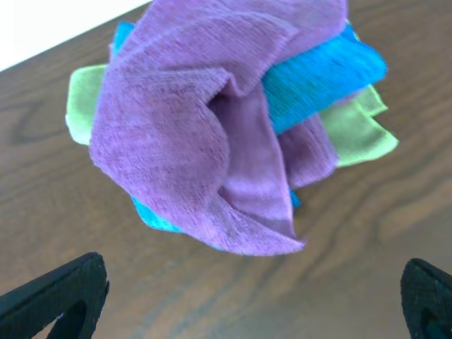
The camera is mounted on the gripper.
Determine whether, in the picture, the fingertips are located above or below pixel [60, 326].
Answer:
above
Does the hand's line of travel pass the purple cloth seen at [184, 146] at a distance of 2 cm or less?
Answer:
nope
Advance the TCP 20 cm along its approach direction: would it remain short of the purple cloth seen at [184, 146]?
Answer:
nope
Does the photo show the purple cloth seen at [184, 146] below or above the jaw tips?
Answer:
above
